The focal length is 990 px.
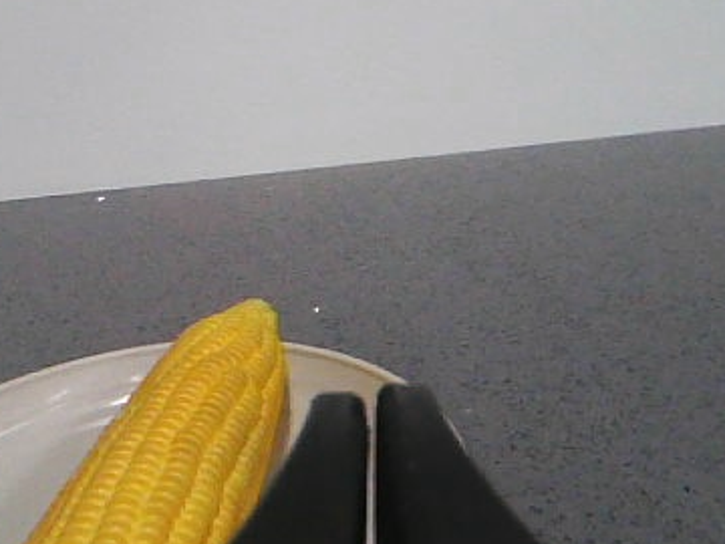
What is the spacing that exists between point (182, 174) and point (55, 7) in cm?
12.7

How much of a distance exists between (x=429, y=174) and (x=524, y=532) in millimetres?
478

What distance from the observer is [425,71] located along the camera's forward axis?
631 millimetres

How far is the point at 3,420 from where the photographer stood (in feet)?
1.071

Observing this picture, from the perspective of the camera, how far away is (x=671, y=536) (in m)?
0.273

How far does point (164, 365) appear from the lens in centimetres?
31.3

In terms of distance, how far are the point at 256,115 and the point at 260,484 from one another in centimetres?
38.3

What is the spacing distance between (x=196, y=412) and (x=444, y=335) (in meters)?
0.130

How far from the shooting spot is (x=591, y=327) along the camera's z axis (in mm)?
384

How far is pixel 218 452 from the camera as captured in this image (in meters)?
0.275

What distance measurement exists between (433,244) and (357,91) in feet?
0.630

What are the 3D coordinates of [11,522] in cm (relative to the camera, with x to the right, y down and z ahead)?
(-9.8, 7.0, 28.7)

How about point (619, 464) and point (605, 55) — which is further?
point (605, 55)

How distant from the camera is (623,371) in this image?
352 mm

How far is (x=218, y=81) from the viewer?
24.57 inches

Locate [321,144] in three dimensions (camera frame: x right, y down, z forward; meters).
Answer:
(-0.027, -0.084, 0.643)

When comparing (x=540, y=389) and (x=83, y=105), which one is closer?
(x=540, y=389)

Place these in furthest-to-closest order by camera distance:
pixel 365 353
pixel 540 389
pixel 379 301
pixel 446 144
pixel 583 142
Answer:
pixel 446 144 → pixel 583 142 → pixel 379 301 → pixel 365 353 → pixel 540 389

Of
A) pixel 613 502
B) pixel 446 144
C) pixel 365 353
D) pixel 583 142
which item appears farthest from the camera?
pixel 446 144

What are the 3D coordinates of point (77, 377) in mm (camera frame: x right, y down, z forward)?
(-97, 36, 346)

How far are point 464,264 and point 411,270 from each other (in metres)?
0.024

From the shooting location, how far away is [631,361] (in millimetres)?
359

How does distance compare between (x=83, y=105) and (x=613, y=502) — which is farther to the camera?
(x=83, y=105)
